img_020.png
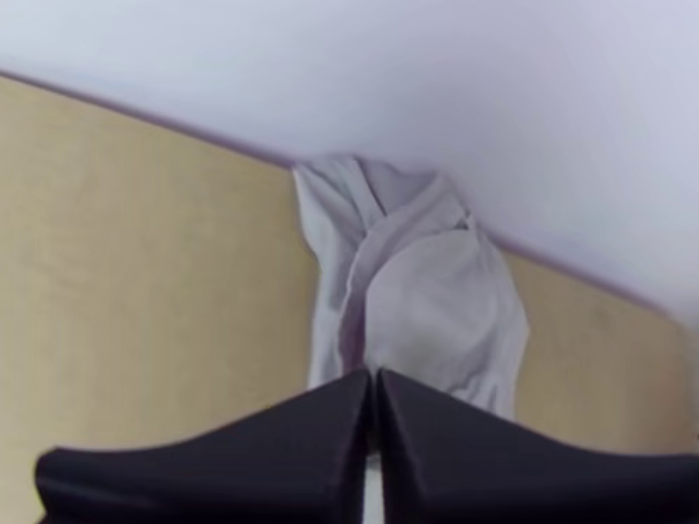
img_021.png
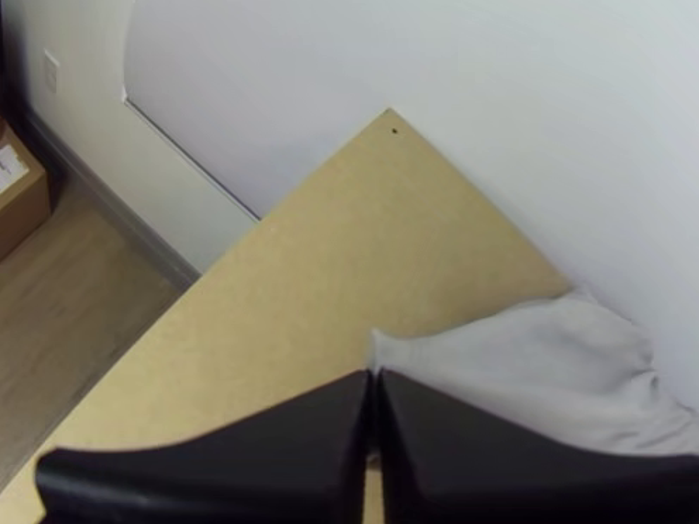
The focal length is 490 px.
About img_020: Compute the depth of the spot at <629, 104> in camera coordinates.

33.5 centimeters

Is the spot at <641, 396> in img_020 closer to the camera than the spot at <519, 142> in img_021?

no

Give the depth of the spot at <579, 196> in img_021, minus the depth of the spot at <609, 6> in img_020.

22.6 centimeters

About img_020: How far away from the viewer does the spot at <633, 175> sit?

42.1 centimeters

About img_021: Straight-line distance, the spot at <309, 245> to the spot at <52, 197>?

109.1 centimeters

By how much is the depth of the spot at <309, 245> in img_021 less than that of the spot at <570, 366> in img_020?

10.6 centimeters

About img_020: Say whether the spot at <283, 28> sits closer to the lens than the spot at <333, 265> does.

yes

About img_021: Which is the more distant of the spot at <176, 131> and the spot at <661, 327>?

the spot at <176, 131>

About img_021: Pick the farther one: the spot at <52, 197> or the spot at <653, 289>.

the spot at <52, 197>

